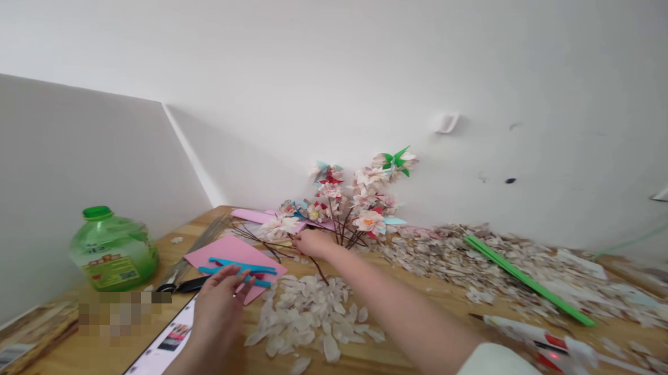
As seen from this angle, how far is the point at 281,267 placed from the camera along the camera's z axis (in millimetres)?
396

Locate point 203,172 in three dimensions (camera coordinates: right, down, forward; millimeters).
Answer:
(-448, -67, 583)

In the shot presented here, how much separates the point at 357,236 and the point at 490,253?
36.0 cm

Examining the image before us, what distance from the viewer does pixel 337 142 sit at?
54.35 inches

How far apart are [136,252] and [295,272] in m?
0.294

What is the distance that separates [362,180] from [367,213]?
0.371ft

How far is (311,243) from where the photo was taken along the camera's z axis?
1.082 feet

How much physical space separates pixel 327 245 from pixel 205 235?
37.1cm

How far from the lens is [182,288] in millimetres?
309

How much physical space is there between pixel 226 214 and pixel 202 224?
82 mm

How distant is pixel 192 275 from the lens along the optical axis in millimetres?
342

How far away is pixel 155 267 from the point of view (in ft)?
1.074

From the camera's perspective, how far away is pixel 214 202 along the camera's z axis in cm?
62.0

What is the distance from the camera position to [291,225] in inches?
15.65

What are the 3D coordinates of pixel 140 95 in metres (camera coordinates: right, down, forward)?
(-0.700, -0.445, 0.591)

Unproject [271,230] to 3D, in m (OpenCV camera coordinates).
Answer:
(-0.133, 0.122, 0.375)

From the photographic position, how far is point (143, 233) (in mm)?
302

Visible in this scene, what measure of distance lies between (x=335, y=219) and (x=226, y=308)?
0.345m
